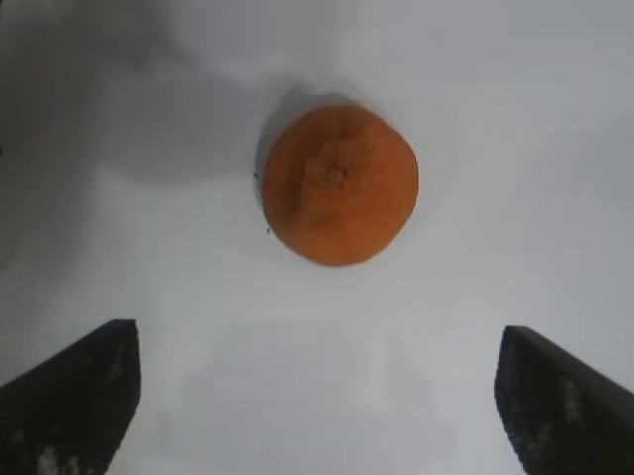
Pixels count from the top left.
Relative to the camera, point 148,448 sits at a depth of 267 mm.
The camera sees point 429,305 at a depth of 251 mm.
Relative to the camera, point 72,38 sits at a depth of 248 mm.
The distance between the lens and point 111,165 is 254 mm.
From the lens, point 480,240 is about 247 mm away.
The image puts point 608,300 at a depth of 246 mm.
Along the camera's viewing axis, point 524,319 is 249 mm out.
